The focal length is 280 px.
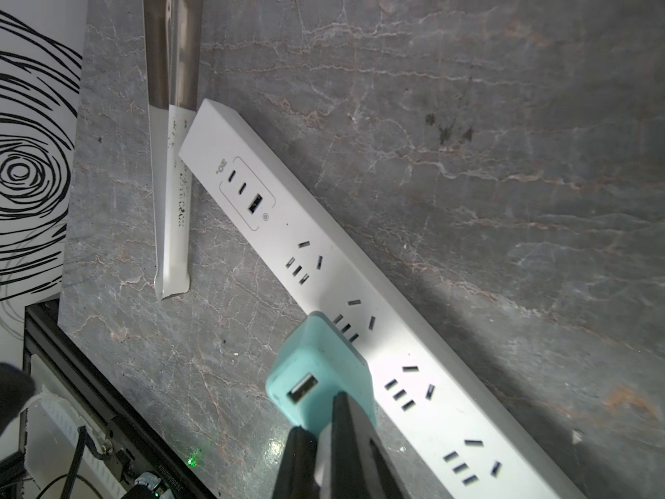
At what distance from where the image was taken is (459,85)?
147 mm

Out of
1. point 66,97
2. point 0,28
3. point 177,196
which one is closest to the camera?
point 177,196

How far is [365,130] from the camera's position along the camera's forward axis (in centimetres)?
16.5

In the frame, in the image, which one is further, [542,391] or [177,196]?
[177,196]

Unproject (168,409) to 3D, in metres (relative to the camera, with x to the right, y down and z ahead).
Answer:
(-0.137, 0.124, 0.225)

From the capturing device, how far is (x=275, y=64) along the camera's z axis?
180 mm

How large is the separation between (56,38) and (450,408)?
0.466 meters

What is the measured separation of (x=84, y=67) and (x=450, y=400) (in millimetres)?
411

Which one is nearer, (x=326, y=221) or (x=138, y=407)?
(x=326, y=221)

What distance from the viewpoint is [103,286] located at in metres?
0.255

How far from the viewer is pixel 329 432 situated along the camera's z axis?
8.0 cm

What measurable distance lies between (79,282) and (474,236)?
351 mm

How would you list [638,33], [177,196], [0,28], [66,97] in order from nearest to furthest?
[638,33] < [177,196] < [0,28] < [66,97]

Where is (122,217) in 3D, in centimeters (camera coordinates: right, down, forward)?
(-20.2, -2.9, 25.5)

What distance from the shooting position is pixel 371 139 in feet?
0.537

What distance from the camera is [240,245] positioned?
0.686 feet

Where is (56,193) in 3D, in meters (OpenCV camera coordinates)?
(-0.340, -0.065, 0.321)

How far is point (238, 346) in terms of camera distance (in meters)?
0.212

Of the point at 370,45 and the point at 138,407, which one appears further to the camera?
the point at 138,407

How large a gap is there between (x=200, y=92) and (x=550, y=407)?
278 millimetres

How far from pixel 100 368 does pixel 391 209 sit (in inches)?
11.59

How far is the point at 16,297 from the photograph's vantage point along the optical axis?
1.061 feet

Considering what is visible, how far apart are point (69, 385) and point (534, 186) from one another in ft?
1.474
